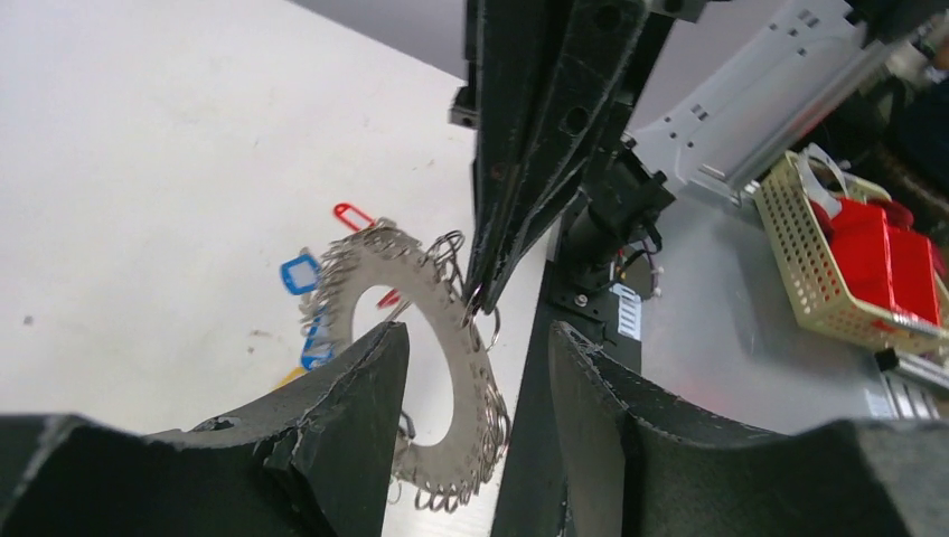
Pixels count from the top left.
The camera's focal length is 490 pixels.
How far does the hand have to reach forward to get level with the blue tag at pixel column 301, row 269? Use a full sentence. Only counting the approach direction, the blue tag at pixel column 301, row 269 is forward of the fingertip plane by 20.8 cm.
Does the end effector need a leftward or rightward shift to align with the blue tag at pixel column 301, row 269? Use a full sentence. Aligning the TCP with the blue tag at pixel column 301, row 269 requires a shift to the left.
